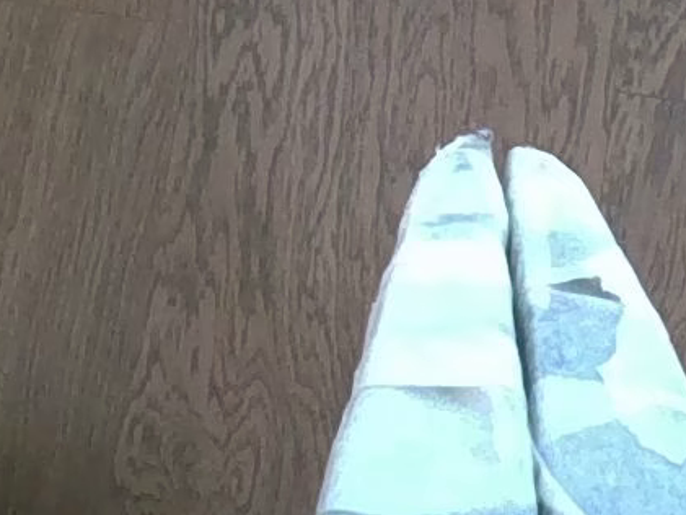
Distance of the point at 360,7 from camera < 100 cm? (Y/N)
Y.

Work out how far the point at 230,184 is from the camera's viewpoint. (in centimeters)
Approx. 65.2 cm.

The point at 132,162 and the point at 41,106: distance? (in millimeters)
Approx. 67 mm.

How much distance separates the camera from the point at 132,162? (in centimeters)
Approx. 65.6 cm.

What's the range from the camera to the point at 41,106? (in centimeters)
Approx. 66.1 cm.

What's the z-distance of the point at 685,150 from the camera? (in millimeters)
Approx. 641 mm.

